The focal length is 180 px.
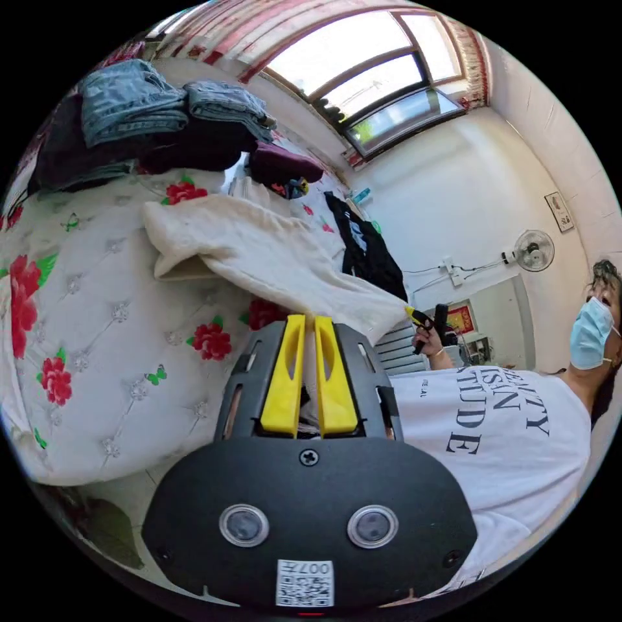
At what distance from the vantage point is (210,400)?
30.8 cm

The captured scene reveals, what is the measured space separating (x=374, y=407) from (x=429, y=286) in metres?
2.196

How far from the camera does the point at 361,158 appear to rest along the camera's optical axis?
1.682 metres

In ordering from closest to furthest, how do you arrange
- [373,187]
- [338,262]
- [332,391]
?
[332,391], [338,262], [373,187]

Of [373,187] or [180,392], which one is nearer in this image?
[180,392]

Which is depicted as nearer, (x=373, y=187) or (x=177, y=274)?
(x=177, y=274)

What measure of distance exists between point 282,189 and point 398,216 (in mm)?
1677

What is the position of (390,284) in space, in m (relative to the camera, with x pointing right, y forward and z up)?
(0.531, 1.195, 0.230)

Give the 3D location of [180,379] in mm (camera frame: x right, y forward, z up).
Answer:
(-254, 280, -118)

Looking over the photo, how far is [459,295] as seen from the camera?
1638 millimetres

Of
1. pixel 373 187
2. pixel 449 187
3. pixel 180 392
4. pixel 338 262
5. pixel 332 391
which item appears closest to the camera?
pixel 332 391

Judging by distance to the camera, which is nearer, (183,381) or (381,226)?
(183,381)

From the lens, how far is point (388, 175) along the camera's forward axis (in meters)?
1.714

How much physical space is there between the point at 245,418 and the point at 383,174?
2.612 m

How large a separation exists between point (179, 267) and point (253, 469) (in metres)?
0.412

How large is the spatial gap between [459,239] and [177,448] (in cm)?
246.3

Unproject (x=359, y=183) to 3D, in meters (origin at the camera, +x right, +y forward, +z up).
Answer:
(0.589, 1.937, 1.716)

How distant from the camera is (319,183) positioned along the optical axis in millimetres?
1262

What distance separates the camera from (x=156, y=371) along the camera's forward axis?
250mm

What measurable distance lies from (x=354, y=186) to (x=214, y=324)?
2464 mm

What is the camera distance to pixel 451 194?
1.375 m

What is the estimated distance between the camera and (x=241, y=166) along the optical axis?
619 mm

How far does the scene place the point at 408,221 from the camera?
69.65 inches
